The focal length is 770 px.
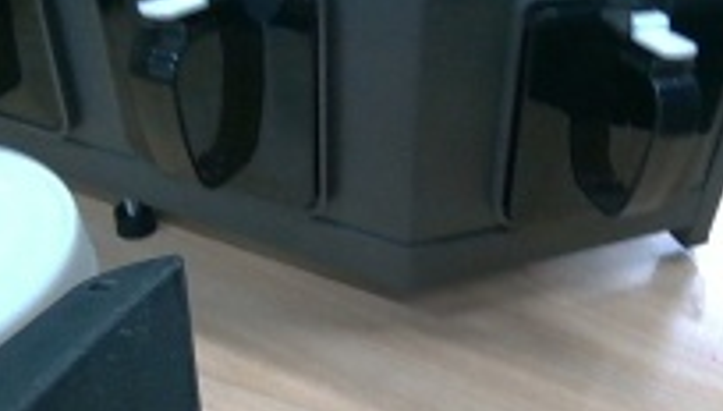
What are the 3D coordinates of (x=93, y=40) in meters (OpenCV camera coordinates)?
(-0.089, -0.056, 0.278)

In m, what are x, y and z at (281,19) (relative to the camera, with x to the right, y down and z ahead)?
(-0.022, -0.054, 0.232)

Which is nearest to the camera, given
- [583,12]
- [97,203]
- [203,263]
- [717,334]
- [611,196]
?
[583,12]

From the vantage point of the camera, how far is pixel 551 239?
279 millimetres

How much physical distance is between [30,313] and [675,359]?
9.23 inches

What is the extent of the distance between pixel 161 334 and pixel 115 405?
0.01m

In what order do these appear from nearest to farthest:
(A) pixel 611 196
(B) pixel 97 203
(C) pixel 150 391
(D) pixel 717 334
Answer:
(C) pixel 150 391 → (A) pixel 611 196 → (D) pixel 717 334 → (B) pixel 97 203

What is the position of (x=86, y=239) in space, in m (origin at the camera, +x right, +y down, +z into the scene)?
(-0.041, 0.005, 0.124)

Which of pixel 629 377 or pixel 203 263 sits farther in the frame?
pixel 203 263

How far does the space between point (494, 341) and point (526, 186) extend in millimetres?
65

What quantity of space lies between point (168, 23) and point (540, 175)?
122mm

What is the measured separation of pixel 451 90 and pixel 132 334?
0.16 m

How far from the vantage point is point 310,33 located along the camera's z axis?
230mm

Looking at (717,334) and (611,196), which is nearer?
(611,196)

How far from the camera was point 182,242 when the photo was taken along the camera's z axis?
12.87 inches

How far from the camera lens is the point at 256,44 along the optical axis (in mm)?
242

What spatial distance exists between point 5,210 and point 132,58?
0.399 feet

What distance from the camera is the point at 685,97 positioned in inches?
8.57

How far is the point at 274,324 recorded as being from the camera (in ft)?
0.95

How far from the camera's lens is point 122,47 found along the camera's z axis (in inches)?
10.53

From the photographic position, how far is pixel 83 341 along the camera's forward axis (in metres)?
0.08

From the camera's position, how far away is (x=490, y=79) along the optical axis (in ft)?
0.76

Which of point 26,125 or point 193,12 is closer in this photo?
point 193,12
